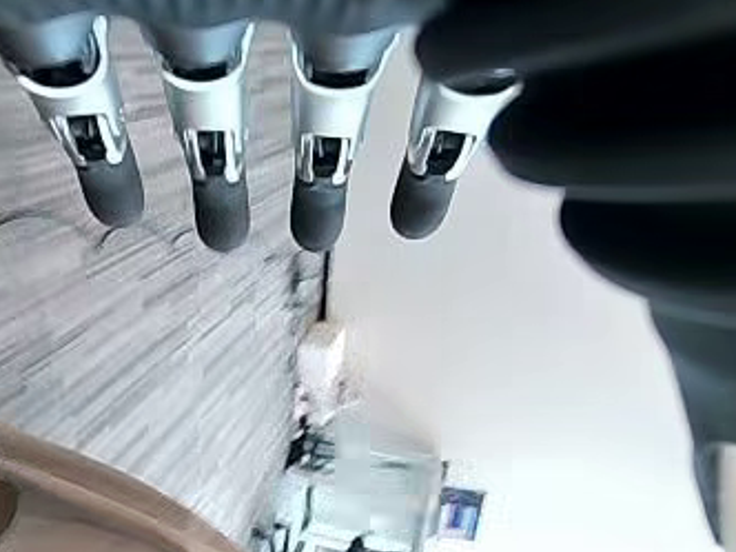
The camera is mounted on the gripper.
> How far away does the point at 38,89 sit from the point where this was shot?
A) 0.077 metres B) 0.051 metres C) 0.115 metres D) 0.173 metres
C
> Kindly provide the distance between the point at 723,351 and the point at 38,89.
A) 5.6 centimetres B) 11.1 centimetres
B
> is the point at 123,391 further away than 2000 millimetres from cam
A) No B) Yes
A
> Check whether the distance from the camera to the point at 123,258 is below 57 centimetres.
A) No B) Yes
A
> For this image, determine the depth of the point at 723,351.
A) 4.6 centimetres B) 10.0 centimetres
B
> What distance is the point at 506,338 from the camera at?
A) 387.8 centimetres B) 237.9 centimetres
B
